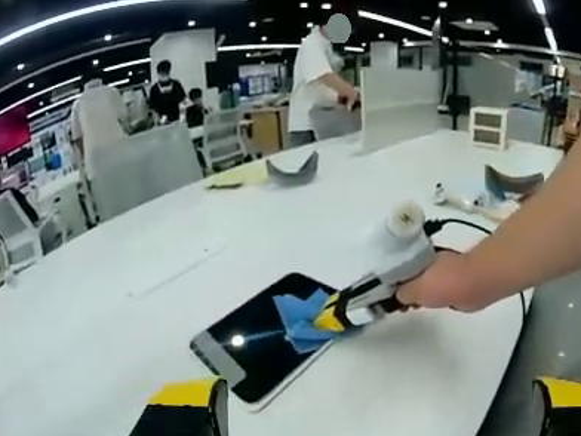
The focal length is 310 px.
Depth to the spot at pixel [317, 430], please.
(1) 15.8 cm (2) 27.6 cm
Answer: 2
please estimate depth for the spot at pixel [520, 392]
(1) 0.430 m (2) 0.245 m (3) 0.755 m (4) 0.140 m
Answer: 2
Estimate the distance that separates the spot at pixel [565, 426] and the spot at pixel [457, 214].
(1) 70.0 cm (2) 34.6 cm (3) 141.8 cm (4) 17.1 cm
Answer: 1
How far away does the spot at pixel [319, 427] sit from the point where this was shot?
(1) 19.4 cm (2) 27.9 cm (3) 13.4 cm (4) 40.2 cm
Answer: 2
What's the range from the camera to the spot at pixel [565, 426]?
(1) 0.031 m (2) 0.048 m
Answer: 2
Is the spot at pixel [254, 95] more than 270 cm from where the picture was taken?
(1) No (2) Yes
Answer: 2
